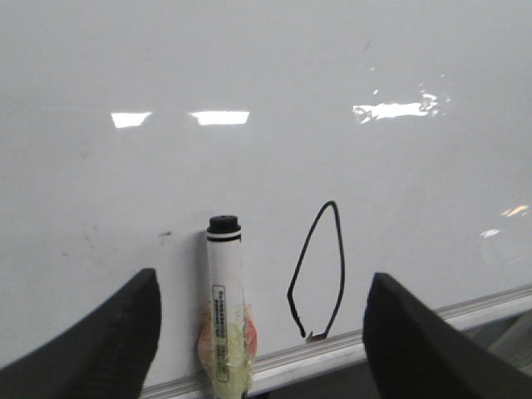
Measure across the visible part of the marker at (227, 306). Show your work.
Actual span ≈ 1.5 cm
Opposite edges: (211, 307), (244, 306)
Span in the image = sqrt((244 - 211)^2 + (307 - 306)^2) = 33 px
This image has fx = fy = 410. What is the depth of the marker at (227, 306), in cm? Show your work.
Depth = focal length * actual span / span in the image = 410 * 1.5 / 33 = 18.6 cm
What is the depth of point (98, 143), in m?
0.173
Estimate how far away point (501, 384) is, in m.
0.066
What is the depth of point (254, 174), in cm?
20.4
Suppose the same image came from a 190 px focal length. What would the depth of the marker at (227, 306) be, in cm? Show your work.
Depth = focal length * actual span / span in the image = 190 * 1.5 / 33 = 8.6 cm
